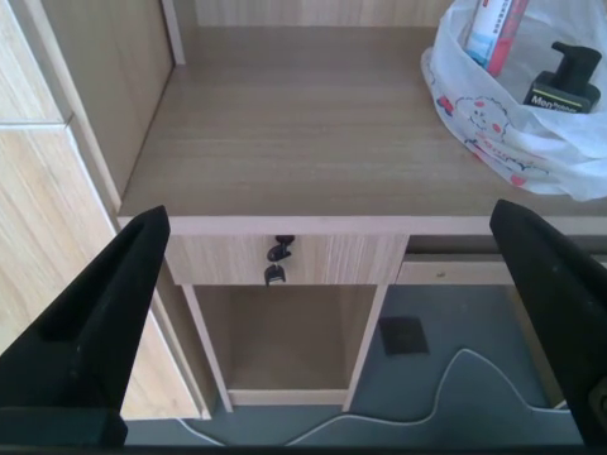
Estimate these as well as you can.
<question>Looking at this photo, what's the depth of the spot at (416, 187) (centimetres)? Answer in JSON.</question>
<answer>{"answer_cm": 47.8}</answer>
<question>What is the distance between the drawer lock at (280, 253) and the spot at (0, 18), measured point to point (centimetres)? Answer in JSON.</question>
<answer>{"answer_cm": 31.8}</answer>
<question>Any idea how far the spot at (416, 187) is from the spot at (491, 180) (centimetres)? Answer in JSON.</question>
<answer>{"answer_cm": 9.0}</answer>
<question>Straight-line distance, the spot at (516, 381) to the spot at (185, 127) (centimetres)? Answer in JSON.</question>
<answer>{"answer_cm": 100.5}</answer>
<question>Camera-to-drawer lock at (280, 253) range (centimetres)? Answer in JSON.</question>
<answer>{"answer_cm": 47.3}</answer>
<question>Depth comparison between the spot at (61, 163) and the spot at (491, 180): which is farther? Answer in JSON.</question>
<answer>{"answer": "spot at (491, 180)"}</answer>
